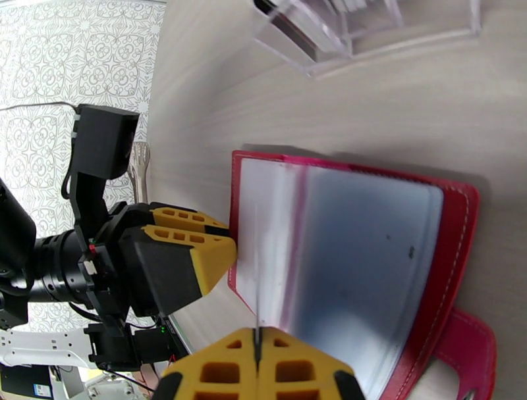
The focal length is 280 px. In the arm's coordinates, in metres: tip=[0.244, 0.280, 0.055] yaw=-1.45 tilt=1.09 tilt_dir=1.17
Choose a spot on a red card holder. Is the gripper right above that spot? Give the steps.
Red card holder: pixel (440, 329)
Going straight down, the gripper lands at: (343, 314)
Gap right in the image ≈ 0.046 m
Gap up in the image ≈ 0.005 m, ignoring height (the point only appears below the landing spot because of the viewpoint)
Image right, in the arm's axes = (cos(yaw), sin(yaw)) = (cos(-1.45), sin(-1.45)) = (0.121, -0.993)
Image up, in the arm's axes = (-sin(yaw), cos(yaw)) = (0.993, 0.121)
Move = gap right × image right + gap up × image up = 0.046 × (0.121, -0.993) + 0.005 × (0.993, 0.121) = (0.011, -0.045) m
New position = tip + move = (0.244, 0.280) + (0.011, -0.045) = (0.255, 0.235) m
Distance to move = √(0.011² + (-0.045)²) = 0.046 m
Lined up (within 0.02 m)? 0.046 ≥ 0.02, so no
